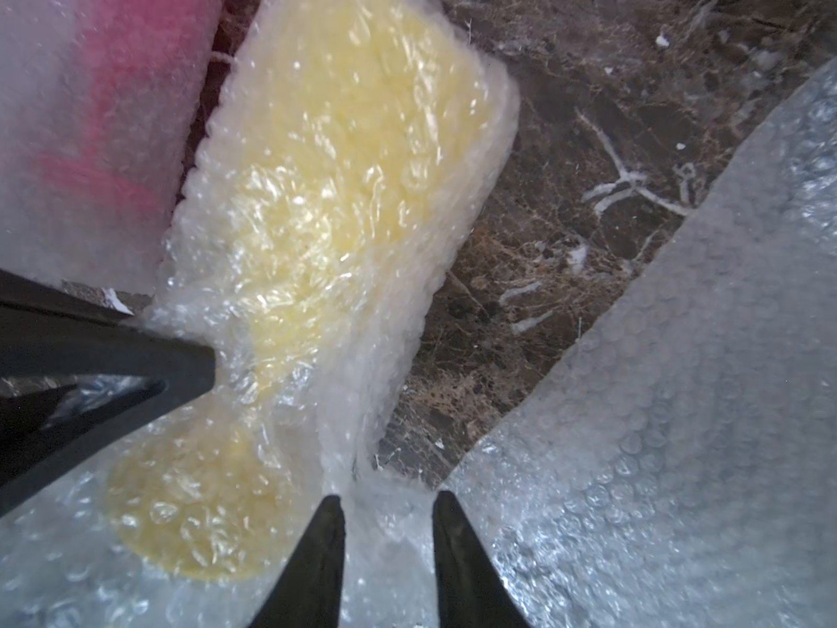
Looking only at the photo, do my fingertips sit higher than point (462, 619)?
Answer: Yes.
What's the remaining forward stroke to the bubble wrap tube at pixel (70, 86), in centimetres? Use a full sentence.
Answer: Measured along the approach axis, the fingertips are short of the bubble wrap tube at pixel (70, 86) by 11.2 centimetres.
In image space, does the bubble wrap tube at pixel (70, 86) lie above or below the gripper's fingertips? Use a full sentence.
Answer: The bubble wrap tube at pixel (70, 86) appears above the gripper's fingertips in the photo.
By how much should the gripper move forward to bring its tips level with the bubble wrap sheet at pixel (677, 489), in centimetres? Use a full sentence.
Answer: Looking down the gripper's axis, the fingertips are behind the bubble wrap sheet at pixel (677, 489) by 5.4 centimetres.
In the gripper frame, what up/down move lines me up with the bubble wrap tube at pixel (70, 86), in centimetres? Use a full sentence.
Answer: The TCP, moving up or down in the tool frame to center on the bubble wrap tube at pixel (70, 86), needs to go 10.1 centimetres up.
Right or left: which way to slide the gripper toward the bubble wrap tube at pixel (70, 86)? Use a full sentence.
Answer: To line up with the bubble wrap tube at pixel (70, 86), the gripper must shift left.
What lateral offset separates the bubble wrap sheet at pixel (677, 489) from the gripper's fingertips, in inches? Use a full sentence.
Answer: Relative to the jaws, the side-to-side position of the bubble wrap sheet at pixel (677, 489) is 5.4 inches to the right.
